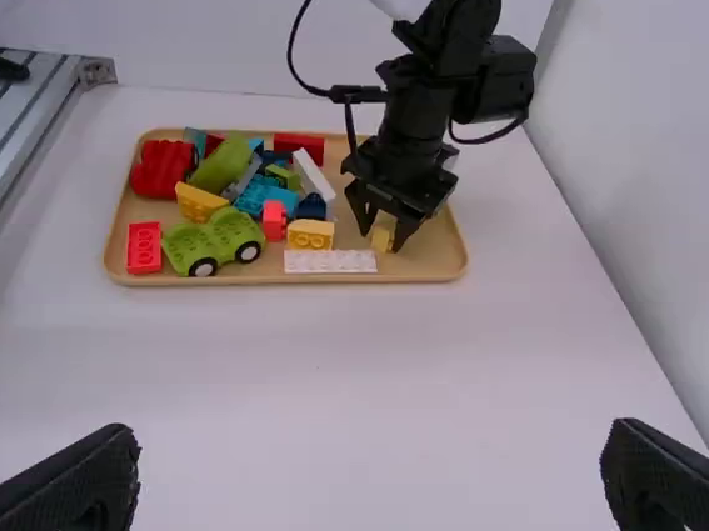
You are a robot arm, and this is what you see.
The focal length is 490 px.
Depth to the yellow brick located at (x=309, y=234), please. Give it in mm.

519 millimeters.

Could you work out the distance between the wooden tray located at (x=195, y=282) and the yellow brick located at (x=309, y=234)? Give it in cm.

12.4 centimeters.

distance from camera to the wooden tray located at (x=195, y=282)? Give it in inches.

18.9 inches.

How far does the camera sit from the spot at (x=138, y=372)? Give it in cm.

41.6 centimeters.

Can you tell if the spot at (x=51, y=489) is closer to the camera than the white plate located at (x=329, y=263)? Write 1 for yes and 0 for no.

1

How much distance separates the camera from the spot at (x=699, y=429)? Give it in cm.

46.4 centimeters.

